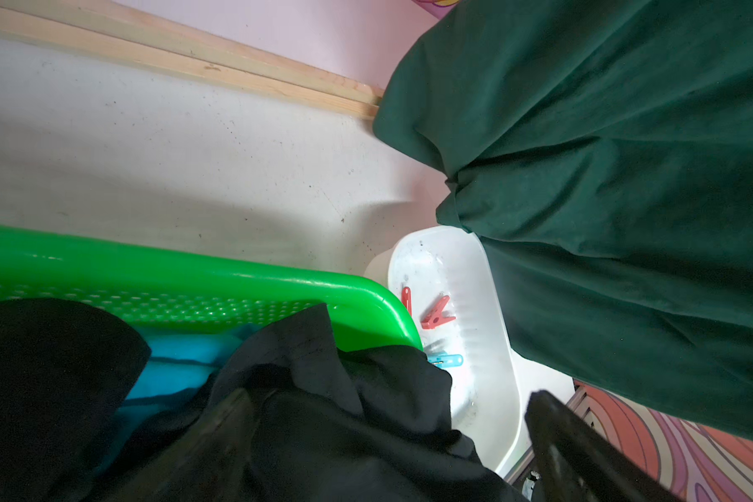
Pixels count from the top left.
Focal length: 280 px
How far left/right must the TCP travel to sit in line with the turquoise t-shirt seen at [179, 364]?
12.1 cm to the left, approximately.
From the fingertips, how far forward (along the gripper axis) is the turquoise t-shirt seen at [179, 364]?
5.4 cm or so.
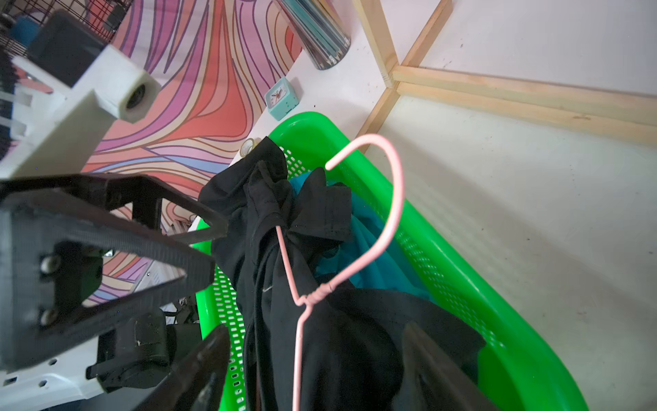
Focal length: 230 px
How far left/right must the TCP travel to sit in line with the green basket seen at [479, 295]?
10.1 cm to the right, approximately.
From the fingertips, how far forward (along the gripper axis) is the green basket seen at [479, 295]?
4.9 cm or so.
